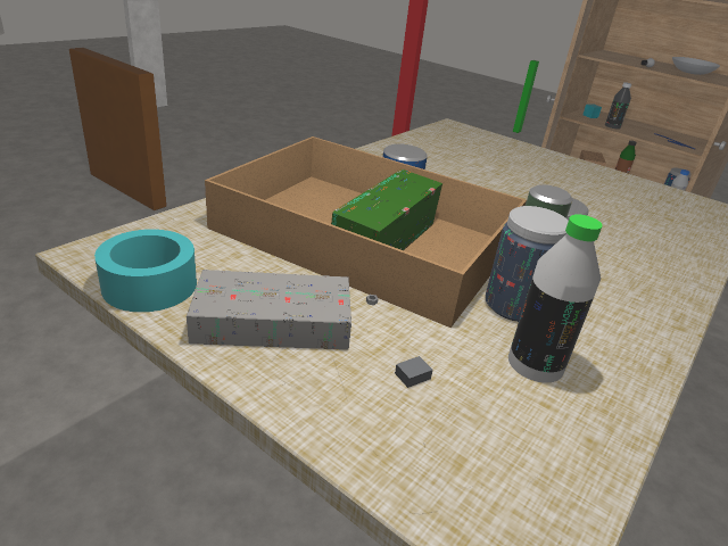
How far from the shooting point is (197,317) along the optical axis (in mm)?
559

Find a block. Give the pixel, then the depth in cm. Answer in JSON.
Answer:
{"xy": [413, 371], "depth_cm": 55.6}

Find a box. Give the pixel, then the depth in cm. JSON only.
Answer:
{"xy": [393, 209], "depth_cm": 72.9}

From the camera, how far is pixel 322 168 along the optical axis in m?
0.961

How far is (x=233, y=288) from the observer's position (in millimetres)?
605

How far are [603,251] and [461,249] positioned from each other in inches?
9.22

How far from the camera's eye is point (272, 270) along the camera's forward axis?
2.342 feet

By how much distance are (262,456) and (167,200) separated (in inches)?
55.50

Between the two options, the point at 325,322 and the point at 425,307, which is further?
the point at 425,307

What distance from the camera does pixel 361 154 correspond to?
908mm

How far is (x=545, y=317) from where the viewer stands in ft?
1.783

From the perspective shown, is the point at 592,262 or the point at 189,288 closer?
the point at 592,262

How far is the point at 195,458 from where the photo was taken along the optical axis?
49.01 inches

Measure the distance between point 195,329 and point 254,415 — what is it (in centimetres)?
12.1

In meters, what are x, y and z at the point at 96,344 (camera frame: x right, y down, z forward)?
(-0.748, 0.199, 1.532)

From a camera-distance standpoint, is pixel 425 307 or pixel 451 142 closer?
pixel 425 307

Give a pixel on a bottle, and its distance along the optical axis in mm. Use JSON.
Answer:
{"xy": [557, 303], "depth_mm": 530}

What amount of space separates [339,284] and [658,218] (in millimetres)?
668

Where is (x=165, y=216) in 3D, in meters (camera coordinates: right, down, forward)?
(-0.292, -0.083, 0.807)

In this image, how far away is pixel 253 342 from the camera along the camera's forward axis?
1.904ft
